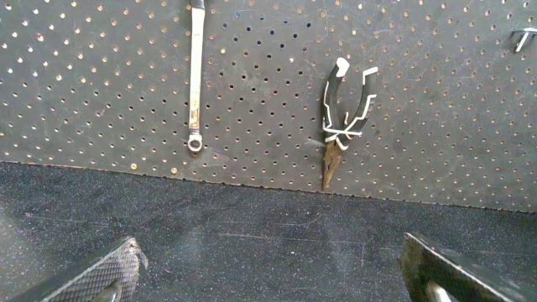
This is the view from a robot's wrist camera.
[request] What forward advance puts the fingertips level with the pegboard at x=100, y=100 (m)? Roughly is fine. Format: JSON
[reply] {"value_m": 0.23}
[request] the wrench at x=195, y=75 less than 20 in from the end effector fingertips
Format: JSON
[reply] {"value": true}
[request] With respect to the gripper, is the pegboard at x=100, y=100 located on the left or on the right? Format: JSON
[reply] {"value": "left"}
